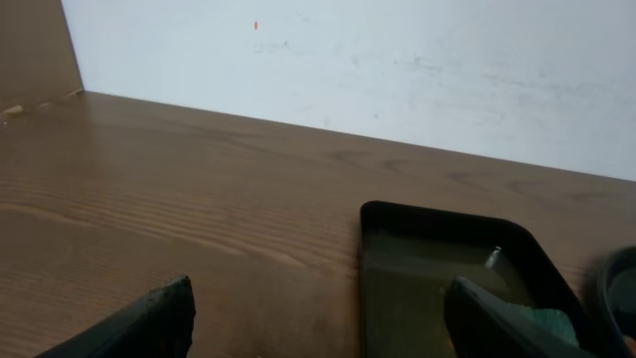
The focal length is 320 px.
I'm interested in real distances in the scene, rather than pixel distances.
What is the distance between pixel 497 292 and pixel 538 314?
53mm

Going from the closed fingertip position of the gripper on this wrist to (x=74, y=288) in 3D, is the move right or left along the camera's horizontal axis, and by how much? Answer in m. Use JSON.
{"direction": "left", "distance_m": 0.205}

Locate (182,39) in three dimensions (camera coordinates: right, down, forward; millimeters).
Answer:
(-247, -251, 574)

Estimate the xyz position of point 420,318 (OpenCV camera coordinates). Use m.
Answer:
(0.087, 0.120, 0.278)

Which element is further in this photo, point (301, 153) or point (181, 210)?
point (301, 153)

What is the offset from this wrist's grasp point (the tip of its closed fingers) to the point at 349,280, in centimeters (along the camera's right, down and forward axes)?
(2.9, 6.3, 21.4)

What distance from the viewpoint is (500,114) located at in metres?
0.551

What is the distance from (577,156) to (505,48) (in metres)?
0.246

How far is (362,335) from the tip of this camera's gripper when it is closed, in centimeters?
19.1

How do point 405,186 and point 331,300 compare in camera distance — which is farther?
point 405,186

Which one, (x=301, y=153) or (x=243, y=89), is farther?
(x=243, y=89)

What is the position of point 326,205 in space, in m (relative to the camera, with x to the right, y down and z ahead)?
(0.008, 0.032, 0.408)

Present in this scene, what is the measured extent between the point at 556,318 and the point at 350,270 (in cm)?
17.3

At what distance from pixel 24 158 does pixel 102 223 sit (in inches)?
7.77

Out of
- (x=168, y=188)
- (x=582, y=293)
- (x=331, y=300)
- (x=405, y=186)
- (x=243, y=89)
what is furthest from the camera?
(x=243, y=89)

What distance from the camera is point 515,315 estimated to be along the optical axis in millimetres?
69

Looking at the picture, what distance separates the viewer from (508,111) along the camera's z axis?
21.52 inches

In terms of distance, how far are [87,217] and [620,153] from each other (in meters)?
0.810

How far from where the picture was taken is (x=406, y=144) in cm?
59.9

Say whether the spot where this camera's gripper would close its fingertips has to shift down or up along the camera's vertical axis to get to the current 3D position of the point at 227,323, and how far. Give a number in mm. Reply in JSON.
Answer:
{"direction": "down", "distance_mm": 81}

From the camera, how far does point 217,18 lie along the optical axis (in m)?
0.548

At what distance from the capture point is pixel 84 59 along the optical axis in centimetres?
62.0

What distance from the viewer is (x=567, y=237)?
40.9 centimetres

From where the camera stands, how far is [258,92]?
1.966 ft

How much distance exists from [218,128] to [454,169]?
40.9 cm

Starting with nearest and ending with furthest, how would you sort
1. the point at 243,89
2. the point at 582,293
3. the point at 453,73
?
the point at 582,293, the point at 453,73, the point at 243,89

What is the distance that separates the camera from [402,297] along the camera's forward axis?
0.295 m
